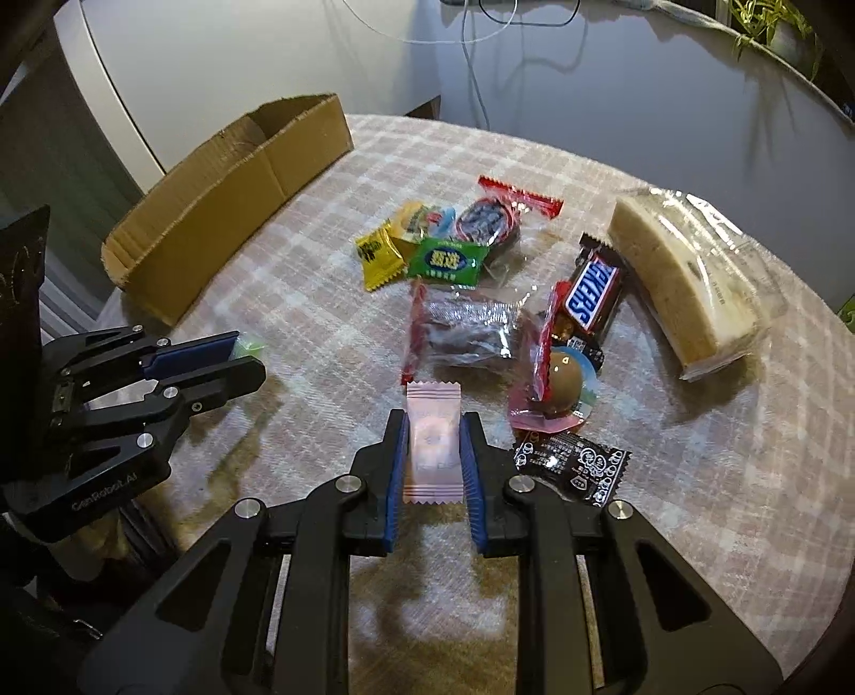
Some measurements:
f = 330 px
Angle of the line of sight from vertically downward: 29°
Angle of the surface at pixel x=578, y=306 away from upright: 84°
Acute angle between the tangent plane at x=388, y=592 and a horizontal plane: 0°
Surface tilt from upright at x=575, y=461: 86°
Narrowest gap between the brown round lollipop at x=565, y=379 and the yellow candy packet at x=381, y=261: 98 mm
